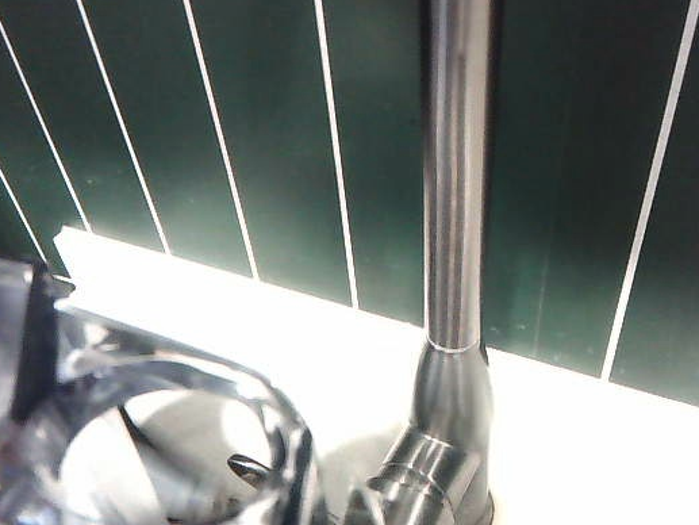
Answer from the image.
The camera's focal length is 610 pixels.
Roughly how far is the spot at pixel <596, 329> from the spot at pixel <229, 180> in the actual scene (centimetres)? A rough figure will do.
23 centimetres
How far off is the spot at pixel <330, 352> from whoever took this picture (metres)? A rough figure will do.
0.42 metres
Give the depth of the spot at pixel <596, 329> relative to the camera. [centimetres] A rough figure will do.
32 centimetres
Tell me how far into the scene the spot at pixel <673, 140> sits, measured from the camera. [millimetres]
240 millimetres
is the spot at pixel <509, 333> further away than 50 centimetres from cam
Nope
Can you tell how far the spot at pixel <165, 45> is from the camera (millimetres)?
339 millimetres
